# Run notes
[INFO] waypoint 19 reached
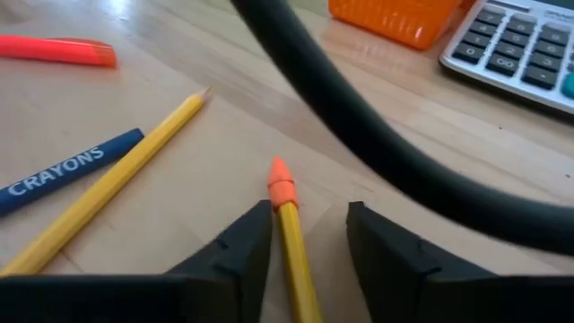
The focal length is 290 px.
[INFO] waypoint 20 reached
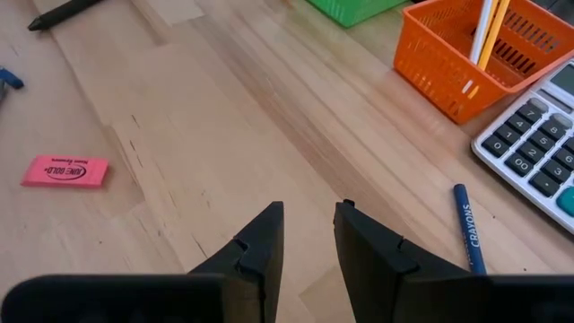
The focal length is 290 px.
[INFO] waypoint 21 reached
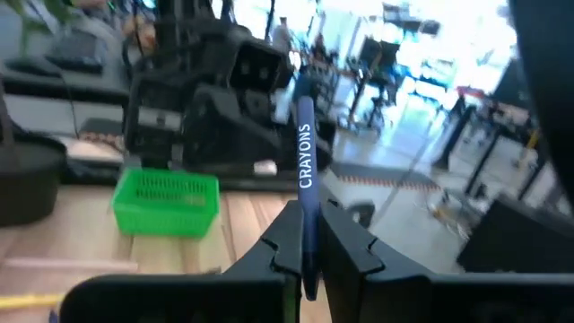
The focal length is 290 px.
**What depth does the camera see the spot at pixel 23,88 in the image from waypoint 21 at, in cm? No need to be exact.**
It's about 72 centimetres away.

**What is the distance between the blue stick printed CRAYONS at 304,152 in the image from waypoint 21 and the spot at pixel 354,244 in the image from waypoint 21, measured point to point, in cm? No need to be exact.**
Around 5 centimetres, point to point.

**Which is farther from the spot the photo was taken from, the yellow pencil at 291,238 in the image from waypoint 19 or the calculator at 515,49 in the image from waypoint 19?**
It would be the calculator.

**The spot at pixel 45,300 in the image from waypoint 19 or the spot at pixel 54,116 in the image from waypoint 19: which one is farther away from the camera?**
The spot at pixel 54,116 in the image from waypoint 19.

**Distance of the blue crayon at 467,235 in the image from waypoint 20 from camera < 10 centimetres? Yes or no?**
No.

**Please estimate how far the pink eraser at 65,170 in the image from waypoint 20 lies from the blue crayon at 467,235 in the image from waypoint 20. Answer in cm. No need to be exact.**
Around 28 centimetres, point to point.

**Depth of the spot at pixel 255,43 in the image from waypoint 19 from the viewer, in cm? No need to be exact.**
Roughly 20 centimetres from the viewpoint.

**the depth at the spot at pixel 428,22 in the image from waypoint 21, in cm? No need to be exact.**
The depth is 409 centimetres.

